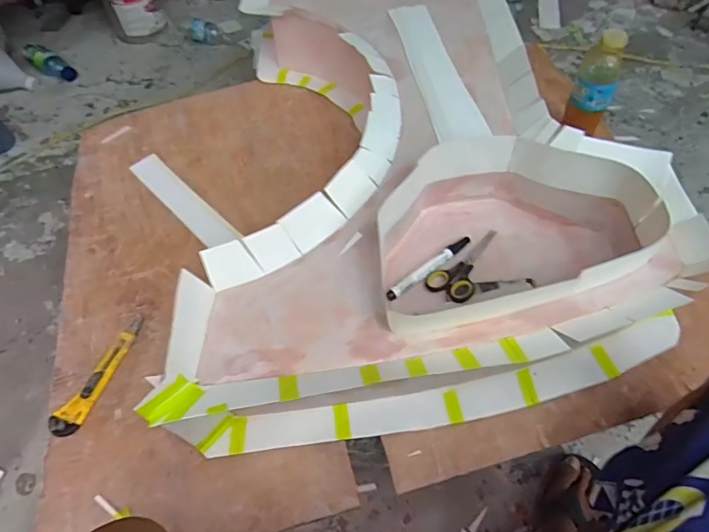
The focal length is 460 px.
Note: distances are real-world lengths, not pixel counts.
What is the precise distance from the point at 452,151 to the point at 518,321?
226 mm

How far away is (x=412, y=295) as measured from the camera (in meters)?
0.60

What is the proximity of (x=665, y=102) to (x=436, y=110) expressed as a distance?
3.030ft

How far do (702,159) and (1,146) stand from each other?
5.865ft

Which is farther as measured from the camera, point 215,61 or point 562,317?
point 215,61

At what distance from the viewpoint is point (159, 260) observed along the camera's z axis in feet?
2.41

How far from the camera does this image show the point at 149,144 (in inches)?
34.55

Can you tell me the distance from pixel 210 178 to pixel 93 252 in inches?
8.58

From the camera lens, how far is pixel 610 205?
0.58 meters

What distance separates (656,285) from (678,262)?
3.9cm

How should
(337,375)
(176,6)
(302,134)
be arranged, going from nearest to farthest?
(337,375)
(302,134)
(176,6)

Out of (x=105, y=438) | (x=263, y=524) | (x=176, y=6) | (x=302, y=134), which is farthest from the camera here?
(x=176, y=6)

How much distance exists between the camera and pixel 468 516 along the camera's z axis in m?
0.72

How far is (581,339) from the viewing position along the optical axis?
1.469 feet

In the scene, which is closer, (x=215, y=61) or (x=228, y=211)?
(x=228, y=211)

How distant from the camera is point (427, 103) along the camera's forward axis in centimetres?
68.7

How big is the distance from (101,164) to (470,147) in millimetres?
659

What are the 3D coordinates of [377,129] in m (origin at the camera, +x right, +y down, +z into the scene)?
(0.034, -0.194, 0.644)

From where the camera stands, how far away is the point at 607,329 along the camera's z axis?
456 millimetres

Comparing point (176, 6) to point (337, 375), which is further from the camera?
point (176, 6)

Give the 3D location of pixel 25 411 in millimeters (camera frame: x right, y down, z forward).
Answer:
(-574, 254, 849)

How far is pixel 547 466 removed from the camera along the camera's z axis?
737mm

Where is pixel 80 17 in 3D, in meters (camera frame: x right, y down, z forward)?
(-0.980, -0.895, 1.681)
